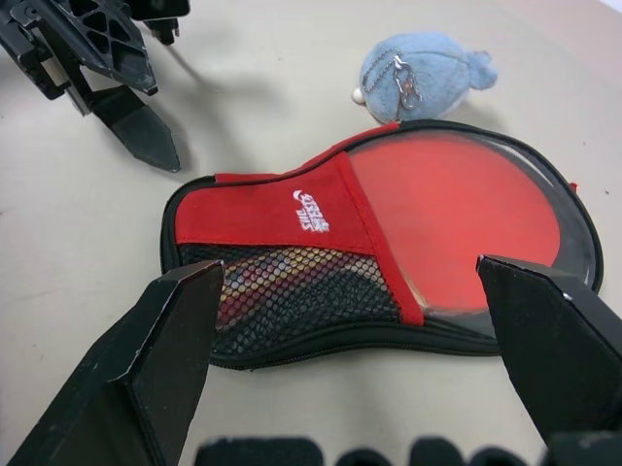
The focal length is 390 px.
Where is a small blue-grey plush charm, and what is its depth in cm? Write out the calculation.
Pixel: (418, 75)
Opposite edges: (360, 81), (493, 68)
Size in pixels = √((493 − 360)² + (81 − 68)²) = 134 px
Physical size ≈ 8.7 cm
Depth = focal length × physical size ÷ size in pixels = 390 × 8.7 ÷ 134 = 25.3 cm
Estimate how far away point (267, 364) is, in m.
0.154
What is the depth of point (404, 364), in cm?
19.5
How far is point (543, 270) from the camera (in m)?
0.079
